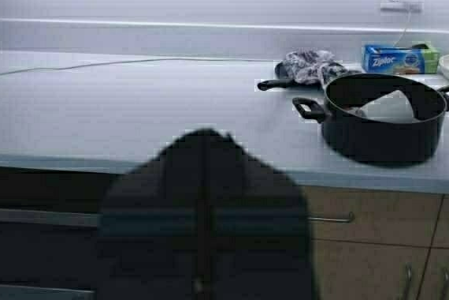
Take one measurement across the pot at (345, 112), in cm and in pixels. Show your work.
True size ≈ 27.0 cm
Opposite edges: (294, 104), (440, 129)
Size in pixels = sqrt((440 - 294)^2 + (129 - 104)^2) = 148 px
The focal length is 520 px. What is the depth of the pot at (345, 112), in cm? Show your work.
Distance = focal length * true size / size in pixels = 520 * 27.0 / 148 = 94.9 cm
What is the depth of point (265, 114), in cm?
117.2
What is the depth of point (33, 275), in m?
1.240
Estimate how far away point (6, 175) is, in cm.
109.4
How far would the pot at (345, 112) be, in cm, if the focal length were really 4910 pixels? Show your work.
Distance = focal length * true size / size in pixels = 4910 * 27.0 / 148 = 895.7 cm
